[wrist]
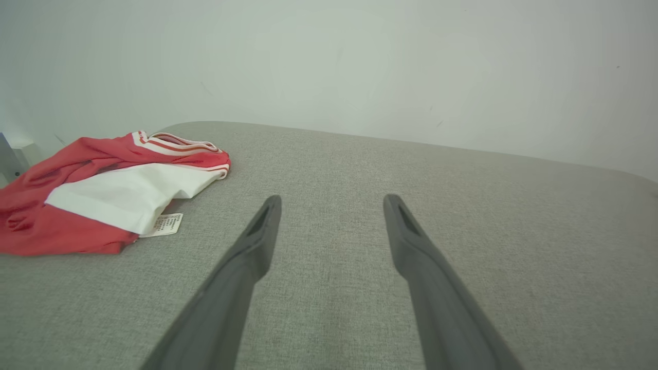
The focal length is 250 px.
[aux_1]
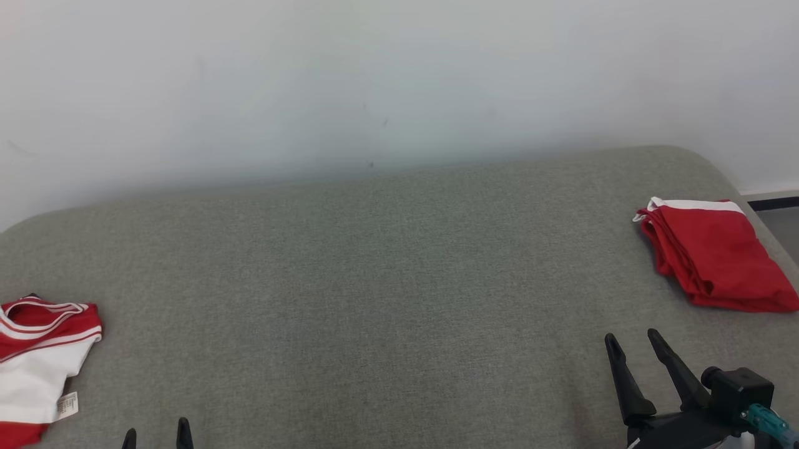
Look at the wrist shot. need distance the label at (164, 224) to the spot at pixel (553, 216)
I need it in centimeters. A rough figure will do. about 43 cm
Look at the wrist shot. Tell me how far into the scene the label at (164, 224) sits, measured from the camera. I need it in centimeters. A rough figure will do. about 23 cm
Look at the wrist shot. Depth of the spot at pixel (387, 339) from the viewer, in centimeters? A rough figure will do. about 17 cm
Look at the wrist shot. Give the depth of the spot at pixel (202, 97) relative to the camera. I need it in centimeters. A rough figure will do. about 61 cm
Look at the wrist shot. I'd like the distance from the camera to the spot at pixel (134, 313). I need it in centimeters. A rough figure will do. about 17 cm
